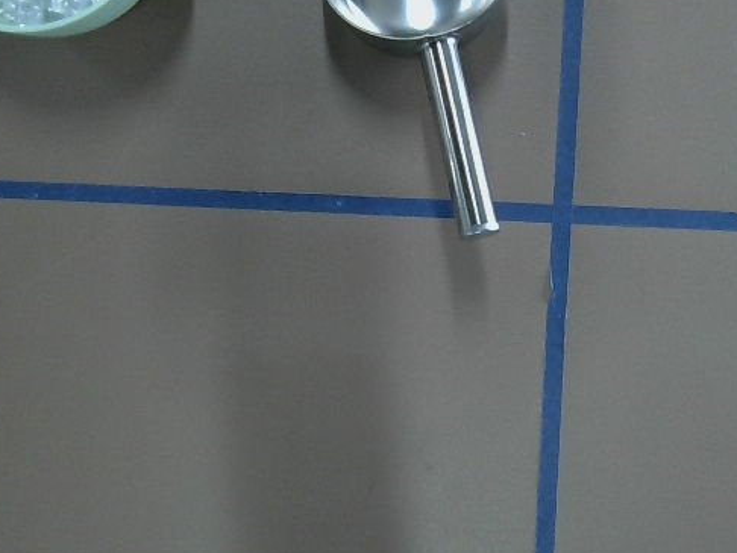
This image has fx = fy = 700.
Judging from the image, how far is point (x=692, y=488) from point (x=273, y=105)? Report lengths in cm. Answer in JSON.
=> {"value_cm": 29.9}
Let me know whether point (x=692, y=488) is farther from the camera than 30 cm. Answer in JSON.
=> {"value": true}
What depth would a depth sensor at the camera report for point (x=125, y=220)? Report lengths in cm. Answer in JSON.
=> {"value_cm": 38.8}
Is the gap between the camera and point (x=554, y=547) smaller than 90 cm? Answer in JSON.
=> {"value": true}
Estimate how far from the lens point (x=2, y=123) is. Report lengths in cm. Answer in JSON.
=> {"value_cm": 39.4}
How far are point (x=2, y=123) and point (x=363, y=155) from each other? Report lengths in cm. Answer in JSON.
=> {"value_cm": 20.3}
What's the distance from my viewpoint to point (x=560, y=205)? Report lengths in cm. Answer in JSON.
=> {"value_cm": 36.4}
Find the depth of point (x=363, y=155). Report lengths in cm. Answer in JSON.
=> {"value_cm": 37.4}
